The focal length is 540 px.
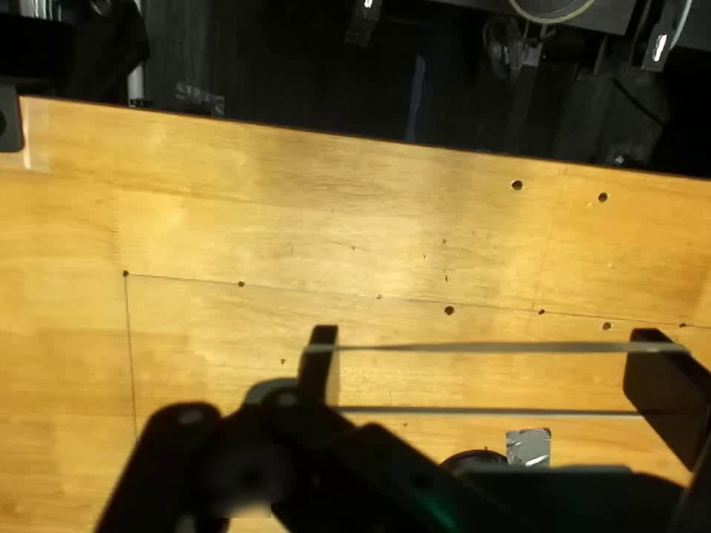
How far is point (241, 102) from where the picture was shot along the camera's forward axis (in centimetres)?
124.4

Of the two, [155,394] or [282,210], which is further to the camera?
[155,394]

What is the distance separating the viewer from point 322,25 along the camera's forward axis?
3.908 feet

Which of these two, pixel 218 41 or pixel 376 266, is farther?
pixel 218 41

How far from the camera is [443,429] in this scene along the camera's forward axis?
0.563m

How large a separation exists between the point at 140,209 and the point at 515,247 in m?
0.336

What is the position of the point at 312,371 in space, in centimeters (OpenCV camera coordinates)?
(-1.0, 2.5, 13.0)

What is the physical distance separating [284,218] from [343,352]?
14.5cm

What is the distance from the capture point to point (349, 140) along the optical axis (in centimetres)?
46.3

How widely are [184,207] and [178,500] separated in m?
0.422

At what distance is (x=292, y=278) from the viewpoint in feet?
1.654

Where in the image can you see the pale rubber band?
(483,348)

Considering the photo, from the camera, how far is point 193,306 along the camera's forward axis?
1.682 ft

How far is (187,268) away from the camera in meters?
0.500

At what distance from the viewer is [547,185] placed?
47.8 cm

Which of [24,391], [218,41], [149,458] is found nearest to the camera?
[149,458]

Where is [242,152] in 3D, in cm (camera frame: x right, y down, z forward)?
(-9.5, -9.6, 46.5)

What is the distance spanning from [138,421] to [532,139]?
106.0 centimetres
